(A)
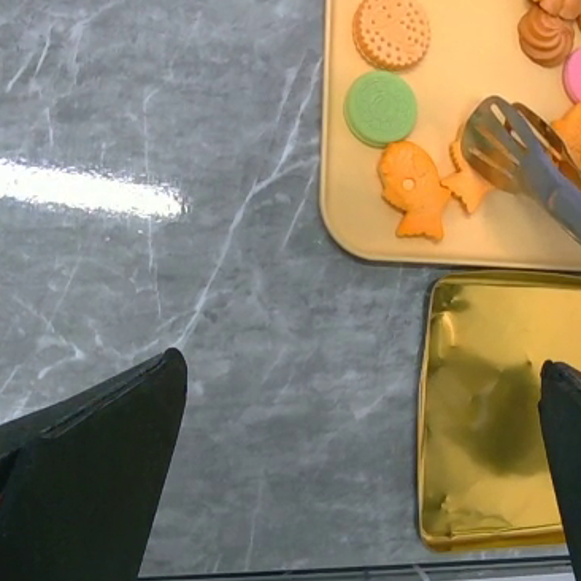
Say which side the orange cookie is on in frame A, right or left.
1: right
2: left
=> 1: right
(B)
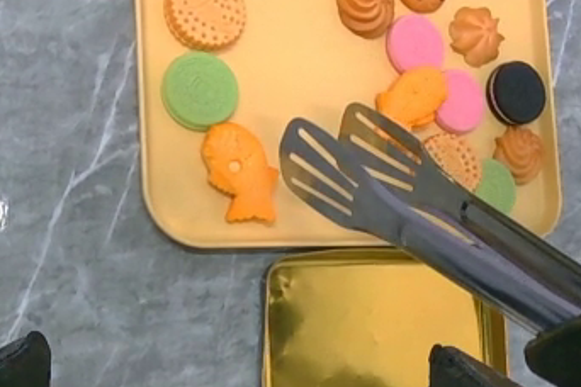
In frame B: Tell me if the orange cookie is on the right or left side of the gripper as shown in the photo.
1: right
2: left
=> 2: left
